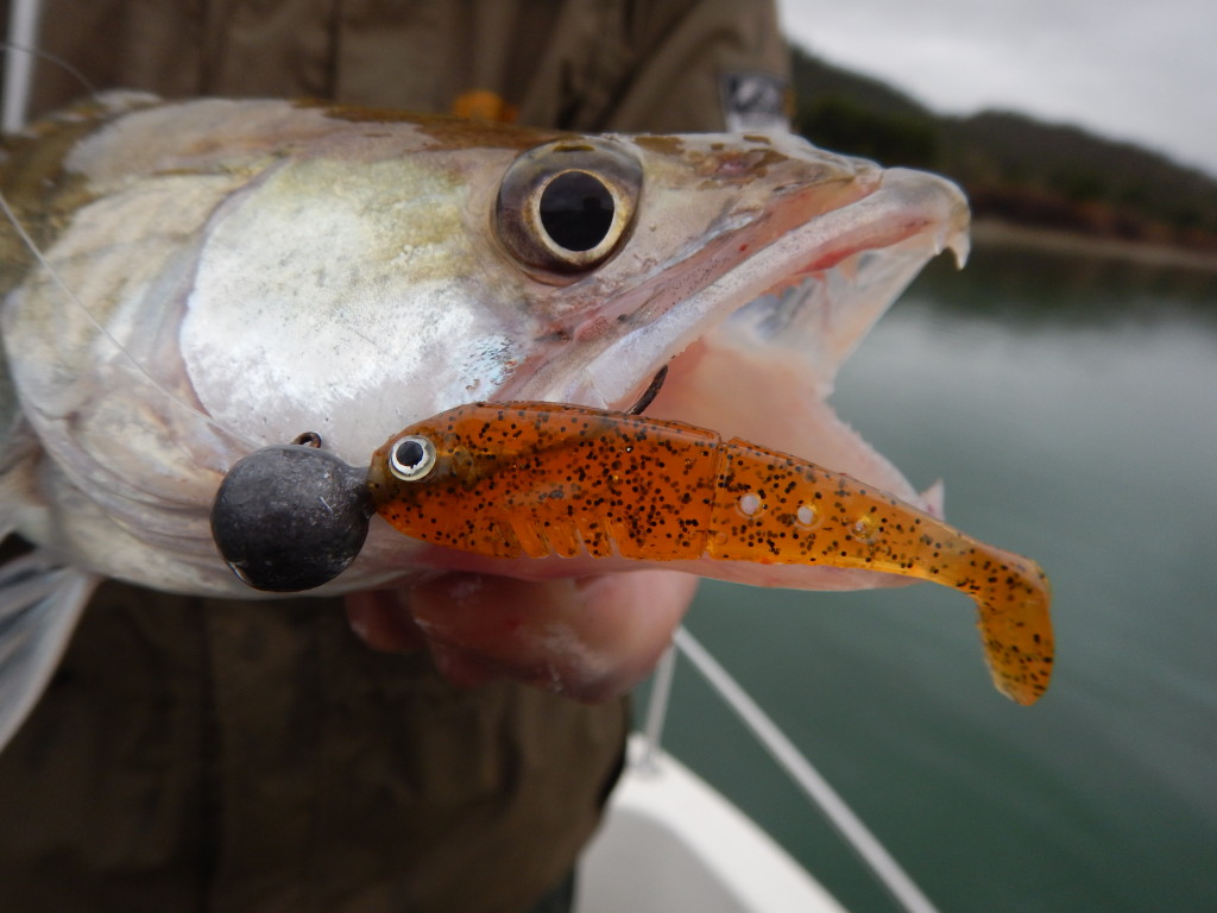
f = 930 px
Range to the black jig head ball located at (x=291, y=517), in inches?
4.7 inches
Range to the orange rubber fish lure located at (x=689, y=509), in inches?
4.4 inches
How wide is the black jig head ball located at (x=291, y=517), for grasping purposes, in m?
0.019 meters
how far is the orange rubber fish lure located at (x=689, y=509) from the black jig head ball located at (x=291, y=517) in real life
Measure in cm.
5.1 centimeters
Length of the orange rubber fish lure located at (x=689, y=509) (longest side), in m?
0.085 meters
